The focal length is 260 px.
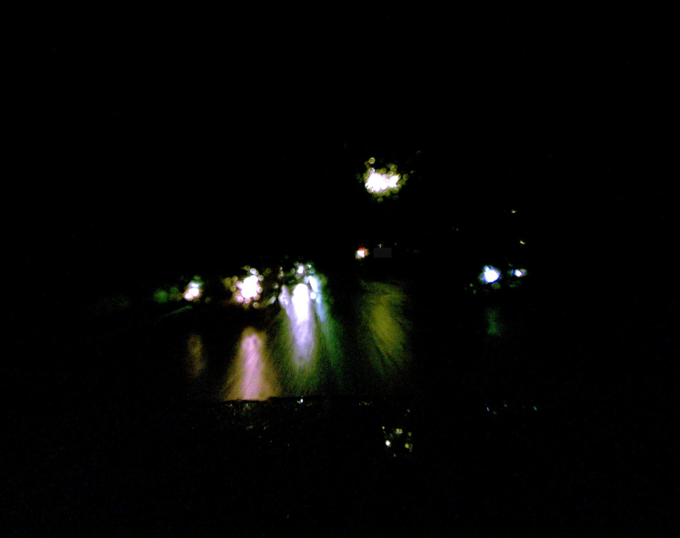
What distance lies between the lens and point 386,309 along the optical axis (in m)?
8.20

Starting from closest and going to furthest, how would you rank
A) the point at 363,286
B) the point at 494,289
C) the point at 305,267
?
the point at 494,289
the point at 363,286
the point at 305,267

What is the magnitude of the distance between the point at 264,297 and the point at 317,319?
77.8 inches

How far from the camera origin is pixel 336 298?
416 inches

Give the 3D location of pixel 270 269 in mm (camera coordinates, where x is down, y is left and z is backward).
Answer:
(15, 2334, -8817)

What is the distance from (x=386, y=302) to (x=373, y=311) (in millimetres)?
1427

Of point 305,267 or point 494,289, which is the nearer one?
point 494,289

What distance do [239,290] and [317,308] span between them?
273 cm

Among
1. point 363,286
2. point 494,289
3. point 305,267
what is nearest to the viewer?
point 494,289

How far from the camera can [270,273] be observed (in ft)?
29.3

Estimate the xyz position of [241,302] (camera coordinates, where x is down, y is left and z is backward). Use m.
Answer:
(0.85, 2.52, -6.71)

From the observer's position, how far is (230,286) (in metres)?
6.78

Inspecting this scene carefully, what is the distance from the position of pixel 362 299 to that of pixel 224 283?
531cm

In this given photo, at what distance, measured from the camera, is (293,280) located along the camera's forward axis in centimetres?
1702

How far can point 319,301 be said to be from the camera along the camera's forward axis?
1006cm

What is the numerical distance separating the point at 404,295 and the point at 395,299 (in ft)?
7.75

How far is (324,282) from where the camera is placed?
697 inches

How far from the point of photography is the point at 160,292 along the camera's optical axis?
8.74m

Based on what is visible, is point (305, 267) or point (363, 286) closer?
point (363, 286)

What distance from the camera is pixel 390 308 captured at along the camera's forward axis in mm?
8294

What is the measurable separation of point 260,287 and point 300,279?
388 inches

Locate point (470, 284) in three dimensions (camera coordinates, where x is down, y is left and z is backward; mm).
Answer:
(509, -4370, -9035)
